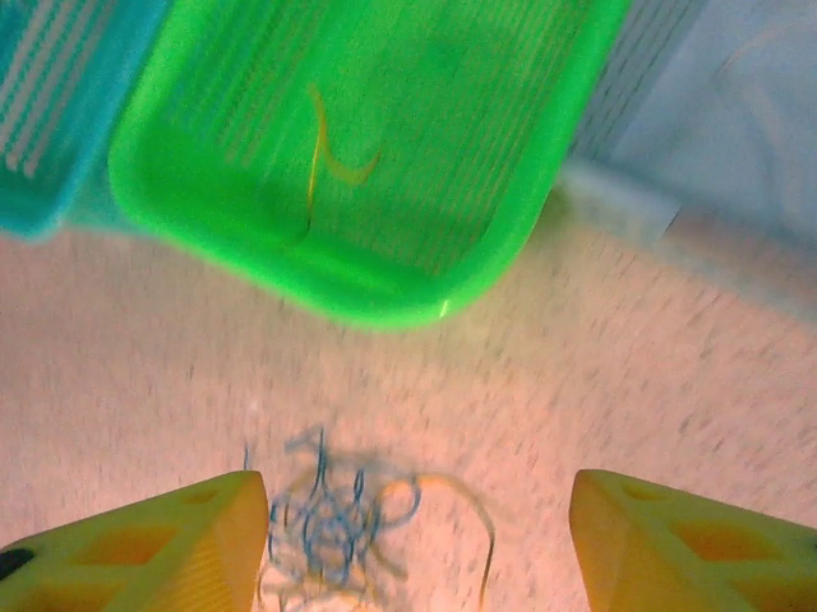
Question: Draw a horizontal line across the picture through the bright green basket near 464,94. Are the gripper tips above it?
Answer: no

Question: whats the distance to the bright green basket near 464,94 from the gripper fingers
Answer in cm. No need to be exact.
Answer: 29cm

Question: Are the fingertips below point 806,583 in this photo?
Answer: no

